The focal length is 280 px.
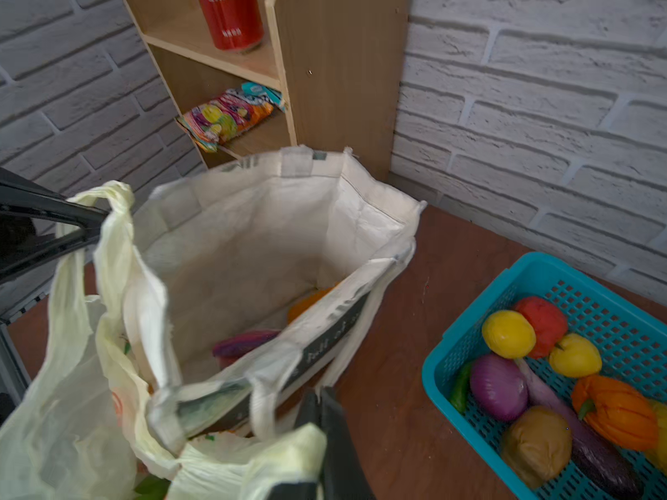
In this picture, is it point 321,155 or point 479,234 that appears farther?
point 479,234

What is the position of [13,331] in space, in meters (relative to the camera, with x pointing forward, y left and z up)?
(0.508, 0.613, -0.147)

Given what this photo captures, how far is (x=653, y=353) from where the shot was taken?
0.37m

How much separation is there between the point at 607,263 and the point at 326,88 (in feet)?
1.79

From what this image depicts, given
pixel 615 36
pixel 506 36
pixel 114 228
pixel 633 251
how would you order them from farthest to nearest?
pixel 633 251
pixel 506 36
pixel 615 36
pixel 114 228

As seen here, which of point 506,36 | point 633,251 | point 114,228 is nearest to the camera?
point 114,228

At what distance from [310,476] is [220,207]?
0.26 meters

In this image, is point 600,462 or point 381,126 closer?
point 600,462

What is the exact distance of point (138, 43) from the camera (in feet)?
1.83

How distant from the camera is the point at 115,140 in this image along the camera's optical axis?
1.964ft

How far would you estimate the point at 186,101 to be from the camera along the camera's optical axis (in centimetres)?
50.9

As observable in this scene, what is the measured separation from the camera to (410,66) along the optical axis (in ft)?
1.59

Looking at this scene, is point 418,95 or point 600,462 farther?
point 418,95

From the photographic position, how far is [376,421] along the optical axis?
403 millimetres

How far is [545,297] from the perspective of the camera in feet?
1.41

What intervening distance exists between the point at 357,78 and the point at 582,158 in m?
0.35

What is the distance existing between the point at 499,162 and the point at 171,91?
592mm

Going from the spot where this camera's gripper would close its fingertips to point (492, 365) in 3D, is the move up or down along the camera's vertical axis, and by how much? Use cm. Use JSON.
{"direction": "down", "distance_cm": 8.9}

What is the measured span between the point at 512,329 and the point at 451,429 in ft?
0.50

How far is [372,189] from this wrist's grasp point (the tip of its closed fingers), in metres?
0.24

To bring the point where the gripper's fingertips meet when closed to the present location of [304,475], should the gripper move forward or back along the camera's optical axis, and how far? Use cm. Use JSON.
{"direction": "back", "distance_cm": 3.4}

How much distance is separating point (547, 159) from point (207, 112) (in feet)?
1.88

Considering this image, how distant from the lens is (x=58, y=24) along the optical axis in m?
0.45

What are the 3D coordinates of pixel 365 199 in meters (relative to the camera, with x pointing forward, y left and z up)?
(0.314, -0.034, 0.053)

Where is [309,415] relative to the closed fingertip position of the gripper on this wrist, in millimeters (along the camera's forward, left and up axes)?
(-15, 1, 5)

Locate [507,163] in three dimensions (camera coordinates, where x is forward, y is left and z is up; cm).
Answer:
(49.9, -29.8, 13.9)

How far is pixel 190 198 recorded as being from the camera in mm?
259
